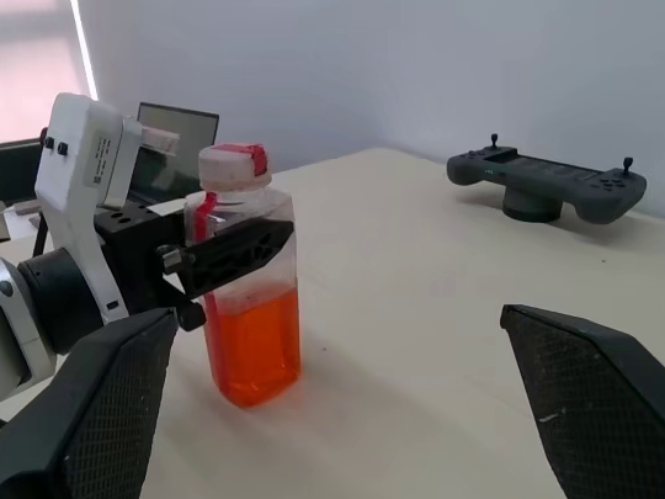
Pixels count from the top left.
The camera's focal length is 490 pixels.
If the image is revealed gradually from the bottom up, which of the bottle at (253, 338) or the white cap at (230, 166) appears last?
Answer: The white cap.
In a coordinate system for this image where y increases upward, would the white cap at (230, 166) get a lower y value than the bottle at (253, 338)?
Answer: No.
